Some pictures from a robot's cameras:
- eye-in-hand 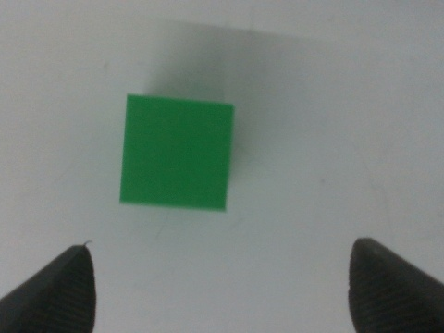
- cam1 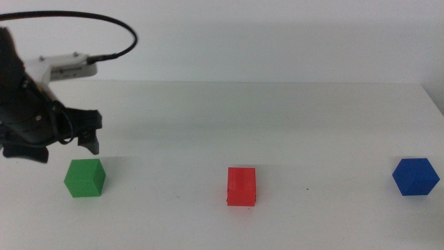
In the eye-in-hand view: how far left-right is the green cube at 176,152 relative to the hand left 0.7 in
